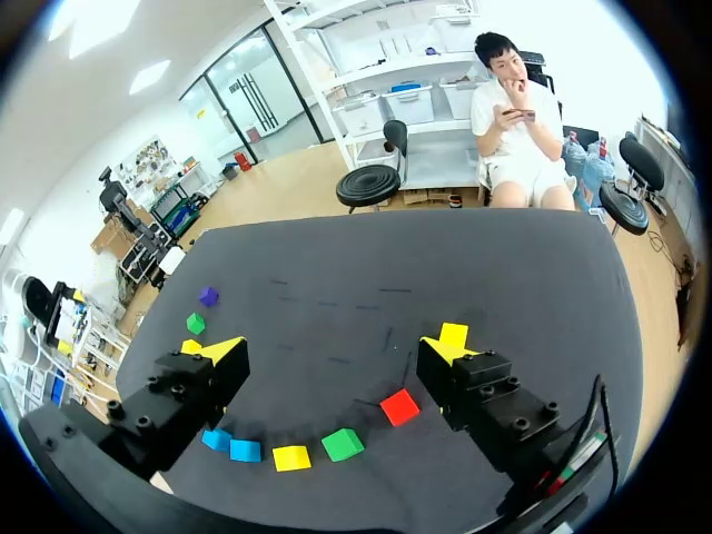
Given the surface at (465, 194) and the surface at (394, 217), return the one closer to the camera.
[a] the surface at (465, 194) [b] the surface at (394, 217)
Answer:
[b] the surface at (394, 217)
How far apart, point to point, are the surface at (197, 120) and the surface at (261, 121)?
[a] 0.8 meters [b] 1.8 meters
Answer:
[b] 1.8 meters
Between the surface at (197, 120) and the surface at (304, 371), which is at greater depth?
[a] the surface at (304, 371) [b] the surface at (197, 120)
Answer:
[b] the surface at (197, 120)
